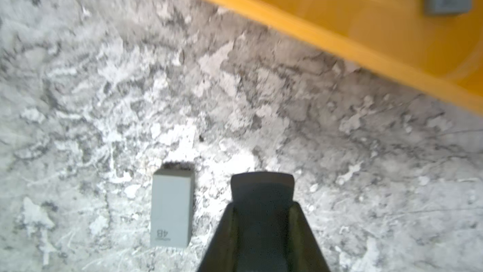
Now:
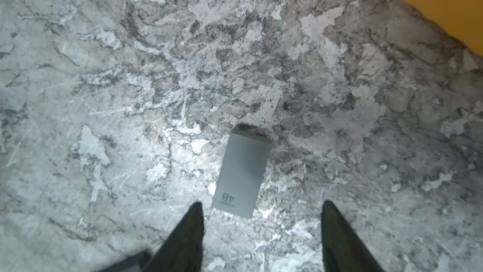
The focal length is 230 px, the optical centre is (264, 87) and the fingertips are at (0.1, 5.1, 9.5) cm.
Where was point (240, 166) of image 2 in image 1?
[169, 202]
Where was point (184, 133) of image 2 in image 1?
[116, 183]
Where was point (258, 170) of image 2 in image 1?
[185, 202]
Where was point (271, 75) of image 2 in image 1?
[183, 114]
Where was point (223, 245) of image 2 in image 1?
out of view
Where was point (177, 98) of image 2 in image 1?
[104, 153]
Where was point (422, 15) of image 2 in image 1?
[298, 37]
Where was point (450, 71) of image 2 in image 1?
[336, 76]
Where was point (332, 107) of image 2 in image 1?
[242, 130]
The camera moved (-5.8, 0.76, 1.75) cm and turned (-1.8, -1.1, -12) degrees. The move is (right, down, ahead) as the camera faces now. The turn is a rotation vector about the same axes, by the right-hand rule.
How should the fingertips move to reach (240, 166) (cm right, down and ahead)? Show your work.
In image 1: (169, 202)
Lens distortion: small
Without the rotation = (169, 202) rotated by (1.8, 1.1, 12) degrees = (155, 171)
Parallax in x = 155 - 240 = -85 px
Pixels from centre = 155 - 264 = -109 px
Depth = (focal length * move right - pixels from centre * move ahead) / parallax = (230 * (-5.8) - (-109) * 1.75) / (-85) = (-1334 - (-190.75)) / (-85) = -1143.25 / (-85) = 13.4 cm
Right of the camera ≈ -1.4 cm
Down from the camera ≈ 4.3 cm
Offset = (right, down, depth) - fingertips = (-1.4, 4.3, 13.4) - (0.1, 5.1, 9.5) = (-1.5, -0.8, 3.9) cm
Between the fingers? no
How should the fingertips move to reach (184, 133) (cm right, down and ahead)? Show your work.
In image 1: (116, 183)
Lens distortion: small
Without the rotation = (116, 183) rotated by (1.8, 1.1, 12) degrees = (108, 142)
Parallax in x = 108 - 184 = -76 px
Pixels from centre = 108 - 264 = -156 px
Depth = (focal length * move right - pixels from centre * move ahead) / parallax = (230 * (-5.8) - (-156) * 1.75) / (-76) = (-1334 - (-273)) / (-76) = -1061 / (-76) = 14.0 cm
Right of the camera ≈ -4.8 cm
Down from the camera ≈ 2.6 cm
Offset = (right, down, depth) - fingertips = (-4.8, 2.6, 14.0) - (0.1, 5.1, 9.5) = (-4.9, -2.5, 4.5) cm
Between the fingers? no
